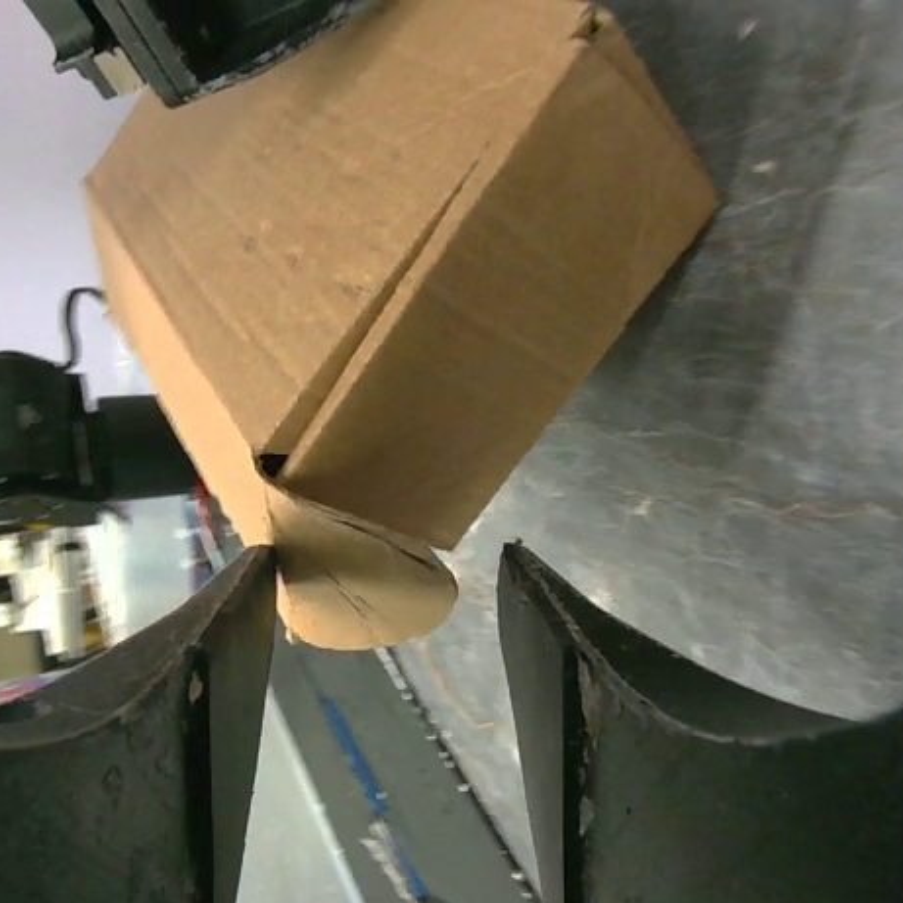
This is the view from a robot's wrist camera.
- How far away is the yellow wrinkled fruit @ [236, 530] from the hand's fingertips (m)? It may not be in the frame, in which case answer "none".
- none
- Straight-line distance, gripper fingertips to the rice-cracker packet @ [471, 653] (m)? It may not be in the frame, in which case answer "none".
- none
- At which pixel can you see the box, and how far away, in m? It may not be in the frame, in which case answer "none".
- [420, 255], 0.126m
